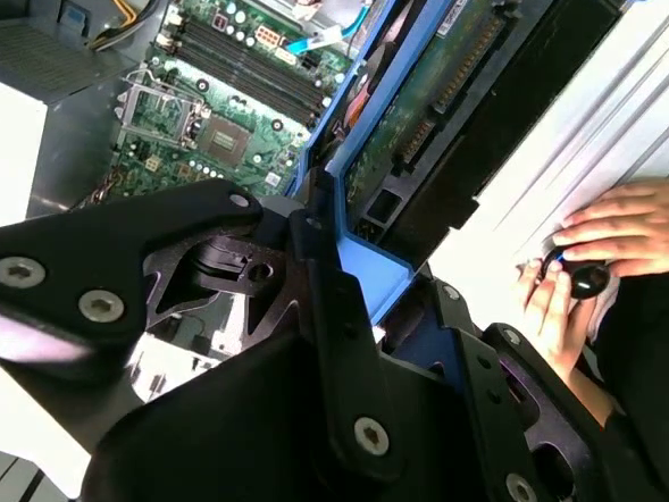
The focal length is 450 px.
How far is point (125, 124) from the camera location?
1.293ft

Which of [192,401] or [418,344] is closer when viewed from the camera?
[192,401]

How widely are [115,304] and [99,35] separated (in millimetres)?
385

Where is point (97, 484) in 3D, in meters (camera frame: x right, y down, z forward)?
(-0.028, 0.027, 0.051)

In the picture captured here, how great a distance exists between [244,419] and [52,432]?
2.7cm

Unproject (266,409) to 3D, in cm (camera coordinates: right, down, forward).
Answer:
(-1.1, 2.4, 6.9)

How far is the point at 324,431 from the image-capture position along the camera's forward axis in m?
0.065

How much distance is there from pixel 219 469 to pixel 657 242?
0.499 m

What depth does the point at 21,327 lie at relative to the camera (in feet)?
0.197

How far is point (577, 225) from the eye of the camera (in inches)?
18.47

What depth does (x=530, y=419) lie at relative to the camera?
108 millimetres

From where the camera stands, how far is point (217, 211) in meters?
0.101

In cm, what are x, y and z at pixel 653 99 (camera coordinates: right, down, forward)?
(29.8, -14.2, 42.0)

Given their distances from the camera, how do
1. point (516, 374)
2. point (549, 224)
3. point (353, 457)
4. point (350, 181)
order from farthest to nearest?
point (549, 224)
point (350, 181)
point (516, 374)
point (353, 457)

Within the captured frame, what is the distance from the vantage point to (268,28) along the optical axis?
0.374 m

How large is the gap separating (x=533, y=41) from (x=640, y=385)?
686 millimetres

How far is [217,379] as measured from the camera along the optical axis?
7.0 cm

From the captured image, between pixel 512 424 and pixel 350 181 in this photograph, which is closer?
pixel 512 424

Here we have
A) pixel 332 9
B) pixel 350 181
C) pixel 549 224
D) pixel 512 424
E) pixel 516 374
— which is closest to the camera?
pixel 512 424

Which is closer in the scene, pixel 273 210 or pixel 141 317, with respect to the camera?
pixel 141 317

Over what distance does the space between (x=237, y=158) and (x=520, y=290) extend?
33.4 cm

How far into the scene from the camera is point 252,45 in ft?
1.243

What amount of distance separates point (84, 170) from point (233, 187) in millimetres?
339
